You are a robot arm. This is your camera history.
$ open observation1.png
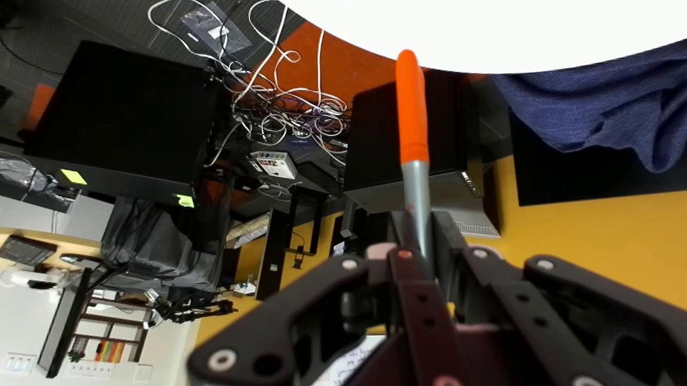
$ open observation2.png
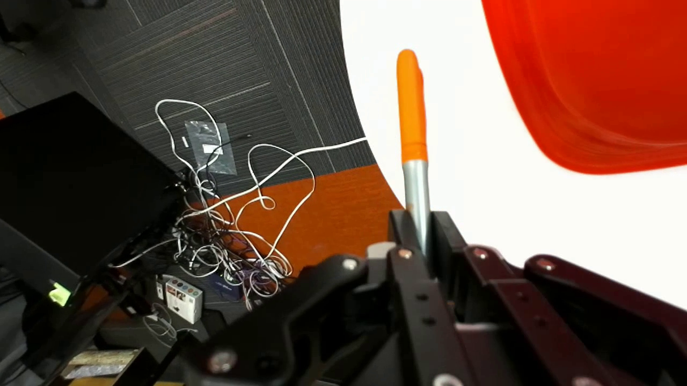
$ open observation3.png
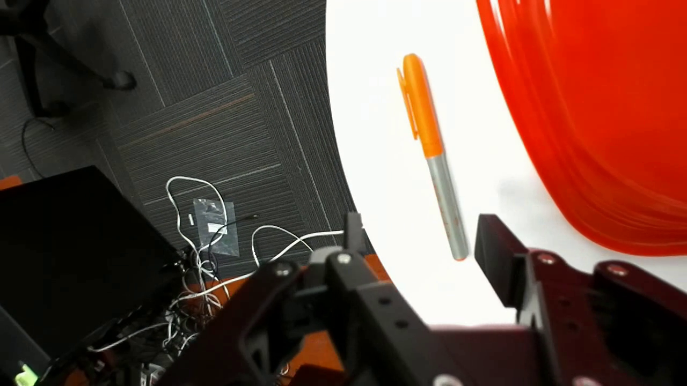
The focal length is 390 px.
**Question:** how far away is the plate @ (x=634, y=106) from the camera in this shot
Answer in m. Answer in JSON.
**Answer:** {"result_m": 0.2}

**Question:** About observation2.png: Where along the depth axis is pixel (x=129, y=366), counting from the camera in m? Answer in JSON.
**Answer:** {"result_m": 2.3}

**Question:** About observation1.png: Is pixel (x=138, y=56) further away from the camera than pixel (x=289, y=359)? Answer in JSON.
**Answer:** {"result": true}

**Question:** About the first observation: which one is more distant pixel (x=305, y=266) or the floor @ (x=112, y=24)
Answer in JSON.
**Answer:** {"result": "pixel (x=305, y=266)"}

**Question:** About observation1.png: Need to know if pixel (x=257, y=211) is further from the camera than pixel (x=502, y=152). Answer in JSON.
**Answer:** {"result": true}

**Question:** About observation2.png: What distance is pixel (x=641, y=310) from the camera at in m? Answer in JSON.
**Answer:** {"result_m": 0.1}

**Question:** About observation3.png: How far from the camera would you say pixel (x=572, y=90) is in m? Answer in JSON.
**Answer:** {"result_m": 0.2}

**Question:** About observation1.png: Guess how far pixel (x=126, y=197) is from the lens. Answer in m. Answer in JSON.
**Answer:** {"result_m": 1.5}

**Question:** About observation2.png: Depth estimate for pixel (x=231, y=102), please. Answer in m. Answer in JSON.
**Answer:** {"result_m": 1.2}

